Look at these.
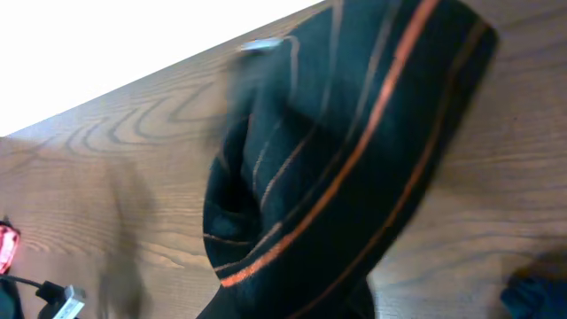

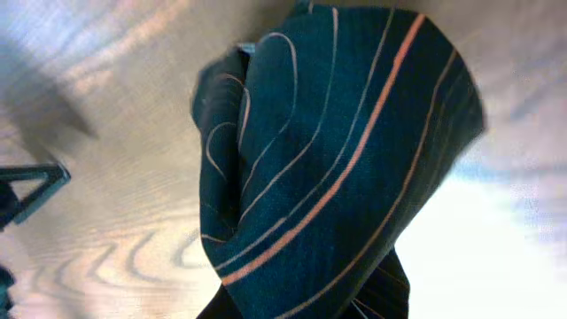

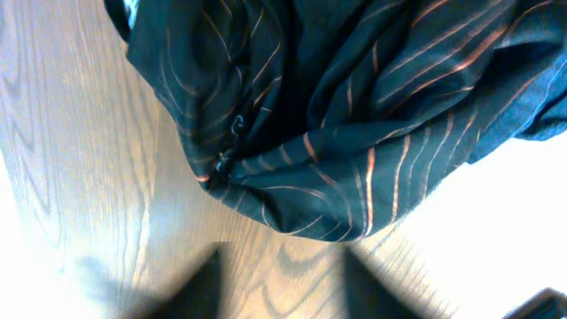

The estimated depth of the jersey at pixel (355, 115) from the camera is 139 mm.
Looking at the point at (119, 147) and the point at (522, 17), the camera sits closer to the point at (522, 17).
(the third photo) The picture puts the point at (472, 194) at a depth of 214 mm.
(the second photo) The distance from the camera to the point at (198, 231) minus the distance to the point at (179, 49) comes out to 64 mm.
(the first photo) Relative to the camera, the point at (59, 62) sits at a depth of 557 mm.
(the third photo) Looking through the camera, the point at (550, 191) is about 193 mm away.
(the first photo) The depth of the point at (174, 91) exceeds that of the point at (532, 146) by 273 mm.
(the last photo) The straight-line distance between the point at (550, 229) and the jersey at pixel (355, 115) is 181 mm.
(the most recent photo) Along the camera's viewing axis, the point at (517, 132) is 156 mm out.
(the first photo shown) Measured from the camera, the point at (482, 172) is 254 mm away.
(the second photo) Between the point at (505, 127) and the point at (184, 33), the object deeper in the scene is the point at (184, 33).
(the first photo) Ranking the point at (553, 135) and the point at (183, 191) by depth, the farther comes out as the point at (183, 191).
